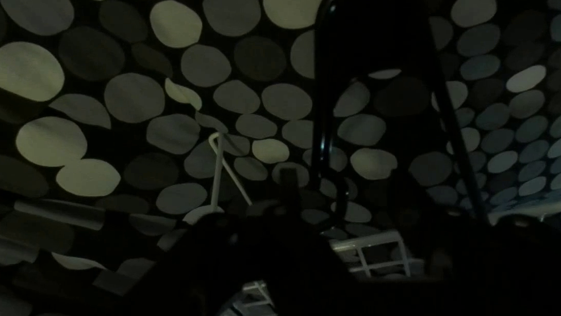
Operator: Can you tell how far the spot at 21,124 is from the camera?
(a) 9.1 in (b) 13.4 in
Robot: (b) 13.4 in
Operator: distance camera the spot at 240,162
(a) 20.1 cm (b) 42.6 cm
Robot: (b) 42.6 cm
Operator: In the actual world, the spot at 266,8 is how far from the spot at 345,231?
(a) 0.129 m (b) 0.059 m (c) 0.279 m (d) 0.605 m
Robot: (c) 0.279 m
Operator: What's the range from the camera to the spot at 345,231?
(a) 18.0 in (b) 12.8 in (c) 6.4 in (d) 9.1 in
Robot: (a) 18.0 in
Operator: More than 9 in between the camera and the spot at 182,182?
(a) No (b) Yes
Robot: (b) Yes
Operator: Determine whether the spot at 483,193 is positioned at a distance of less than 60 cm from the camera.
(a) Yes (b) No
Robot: (a) Yes
